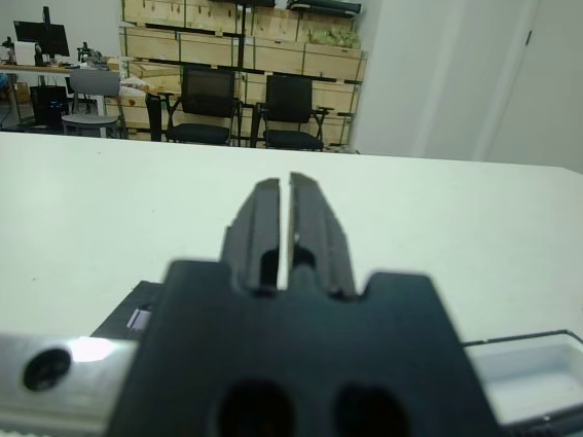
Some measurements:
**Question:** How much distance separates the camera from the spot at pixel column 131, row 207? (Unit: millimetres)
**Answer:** 328 millimetres

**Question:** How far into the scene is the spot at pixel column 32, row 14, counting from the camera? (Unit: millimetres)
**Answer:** 2763 millimetres

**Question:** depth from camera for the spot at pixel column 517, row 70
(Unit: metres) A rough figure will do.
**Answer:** 2.85 metres

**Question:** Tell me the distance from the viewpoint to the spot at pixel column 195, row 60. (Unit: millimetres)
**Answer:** 2666 millimetres

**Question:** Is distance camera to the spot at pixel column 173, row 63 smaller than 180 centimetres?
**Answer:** no

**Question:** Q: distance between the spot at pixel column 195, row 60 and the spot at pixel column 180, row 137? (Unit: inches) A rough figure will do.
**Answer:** 34 inches

